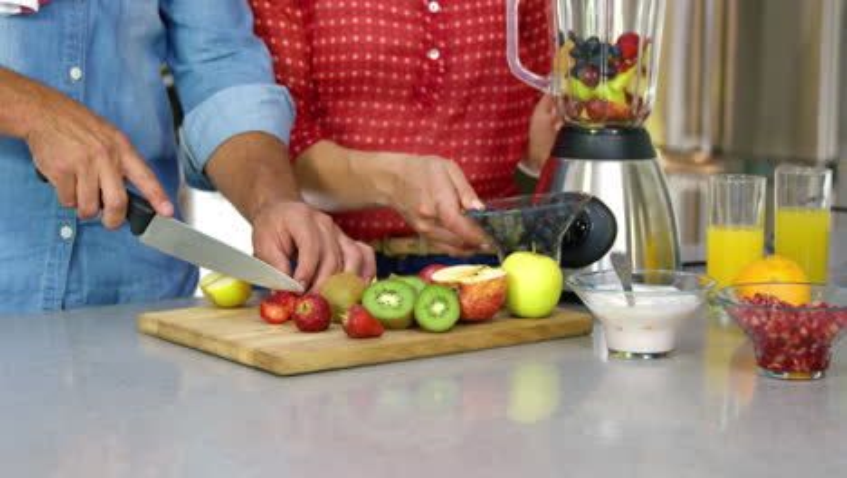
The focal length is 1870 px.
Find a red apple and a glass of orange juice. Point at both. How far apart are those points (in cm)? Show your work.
Red apple: pixel (475, 290), depth ≈ 206.3 cm
Glass of orange juice: pixel (804, 218), depth ≈ 222.6 cm
Difference across the image ≈ 40.5 cm
Depth difference = 222.6 - 206.3 = 16.3 cm
Distance = √(difference across the image² + depth difference²) = √(40.5² + 16.3²) = 43.7 cm
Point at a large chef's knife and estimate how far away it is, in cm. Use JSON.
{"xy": [199, 247], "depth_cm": 211.7}
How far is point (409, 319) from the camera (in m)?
2.050
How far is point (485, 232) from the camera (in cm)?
220.7
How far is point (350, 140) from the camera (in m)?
2.582
